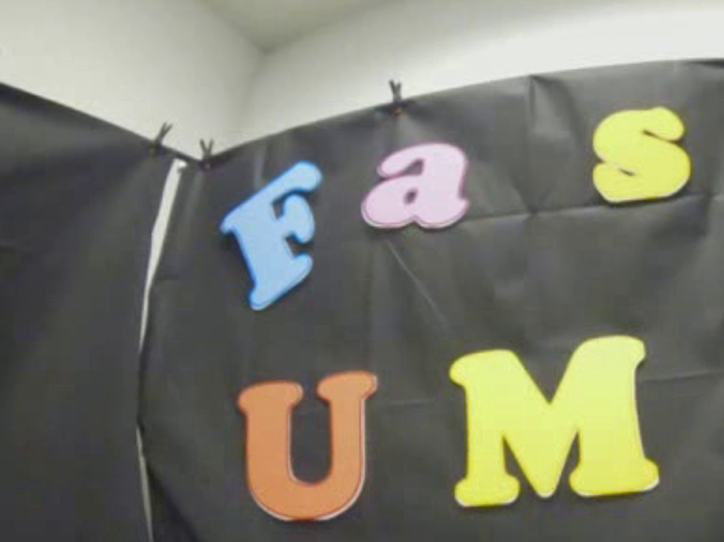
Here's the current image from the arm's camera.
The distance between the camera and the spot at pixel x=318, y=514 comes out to 1.1 m.
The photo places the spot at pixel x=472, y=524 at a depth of 0.9 m.
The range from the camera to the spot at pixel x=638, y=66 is 1.2 m.
